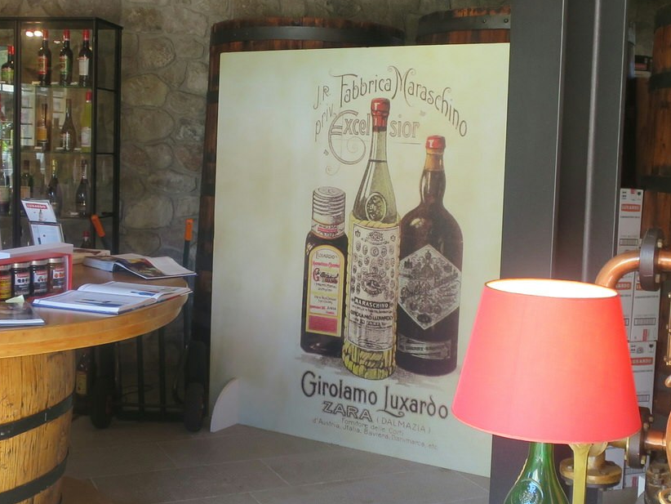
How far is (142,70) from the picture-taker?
212 inches

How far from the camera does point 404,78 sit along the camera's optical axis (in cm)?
397

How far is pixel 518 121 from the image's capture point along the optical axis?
1995 millimetres

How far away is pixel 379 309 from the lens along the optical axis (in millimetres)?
4066

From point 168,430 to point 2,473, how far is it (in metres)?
2.01

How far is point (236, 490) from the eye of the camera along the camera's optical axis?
3.58 m

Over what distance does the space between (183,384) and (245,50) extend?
1.76m

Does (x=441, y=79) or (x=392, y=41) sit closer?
(x=441, y=79)

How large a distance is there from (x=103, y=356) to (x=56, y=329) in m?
2.27

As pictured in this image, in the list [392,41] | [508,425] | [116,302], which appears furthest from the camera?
[392,41]

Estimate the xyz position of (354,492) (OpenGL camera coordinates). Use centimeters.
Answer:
(8, -97, -362)

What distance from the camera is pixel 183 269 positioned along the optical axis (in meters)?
3.15

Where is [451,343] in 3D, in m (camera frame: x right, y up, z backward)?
(0.51, -0.40, -3.95)

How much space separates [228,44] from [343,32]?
613 millimetres

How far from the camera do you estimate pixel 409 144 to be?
3985mm

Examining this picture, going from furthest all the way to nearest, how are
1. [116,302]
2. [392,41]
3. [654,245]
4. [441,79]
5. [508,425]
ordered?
[392,41] → [441,79] → [116,302] → [654,245] → [508,425]

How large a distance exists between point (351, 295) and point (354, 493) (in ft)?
3.08

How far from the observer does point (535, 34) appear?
6.37 feet

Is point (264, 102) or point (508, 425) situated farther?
point (264, 102)

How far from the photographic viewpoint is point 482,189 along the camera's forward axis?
388 cm

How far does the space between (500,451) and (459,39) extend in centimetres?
245

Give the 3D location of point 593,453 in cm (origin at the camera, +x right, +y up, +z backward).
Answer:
(43, -33, -148)
